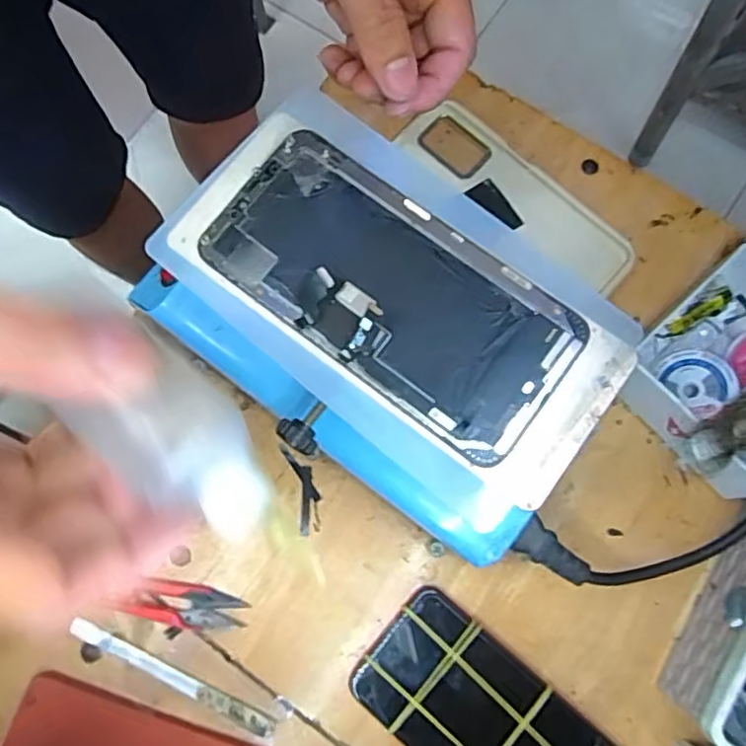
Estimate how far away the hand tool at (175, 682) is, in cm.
35.8
